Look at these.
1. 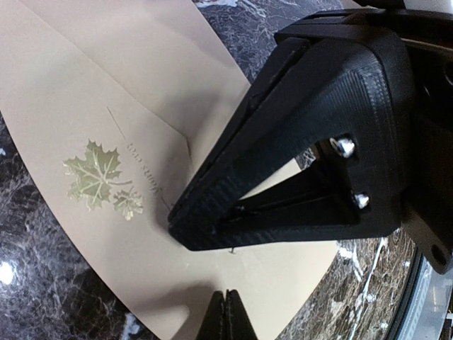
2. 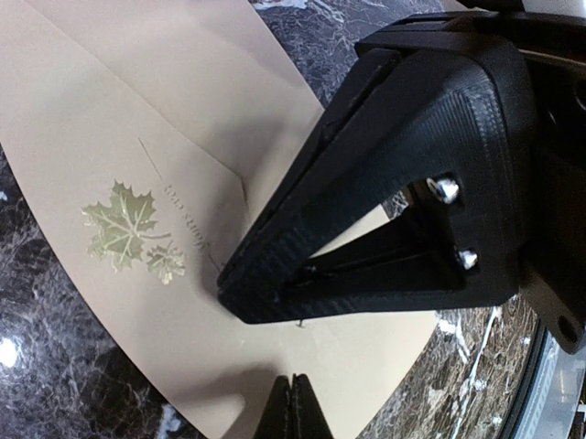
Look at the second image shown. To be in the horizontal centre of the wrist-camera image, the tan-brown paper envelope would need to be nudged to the right.
